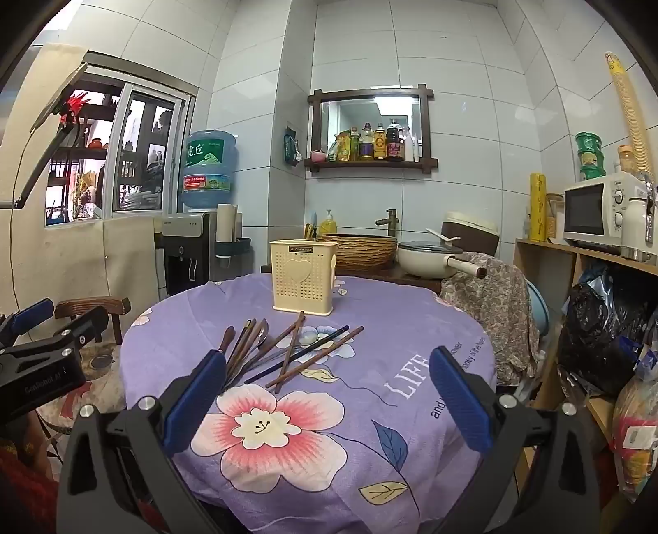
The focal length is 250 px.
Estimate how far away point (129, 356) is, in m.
0.296
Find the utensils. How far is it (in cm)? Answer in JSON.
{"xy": [293, 343], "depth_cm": 38.9}
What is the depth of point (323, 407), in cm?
25.2
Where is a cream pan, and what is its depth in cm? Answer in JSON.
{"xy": [428, 257], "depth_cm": 89.4}
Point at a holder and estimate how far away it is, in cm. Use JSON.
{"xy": [303, 277], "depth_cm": 53.7}
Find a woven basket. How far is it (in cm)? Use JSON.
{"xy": [358, 249], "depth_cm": 102.7}
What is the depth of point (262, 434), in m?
0.204
